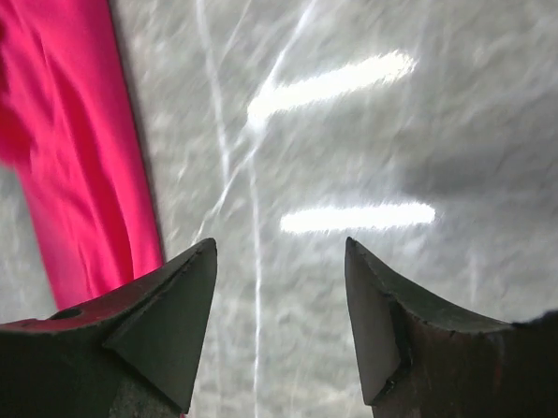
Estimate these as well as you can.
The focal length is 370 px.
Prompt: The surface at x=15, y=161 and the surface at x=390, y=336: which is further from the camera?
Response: the surface at x=15, y=161

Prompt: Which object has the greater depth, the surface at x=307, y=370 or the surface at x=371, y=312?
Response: the surface at x=307, y=370

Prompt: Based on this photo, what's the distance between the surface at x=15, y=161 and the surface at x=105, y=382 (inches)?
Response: 14.6 inches

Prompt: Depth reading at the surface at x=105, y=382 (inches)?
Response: 2.6 inches

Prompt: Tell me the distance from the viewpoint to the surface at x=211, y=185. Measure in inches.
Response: 9.3 inches

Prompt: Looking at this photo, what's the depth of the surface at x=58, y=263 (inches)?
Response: 16.1 inches

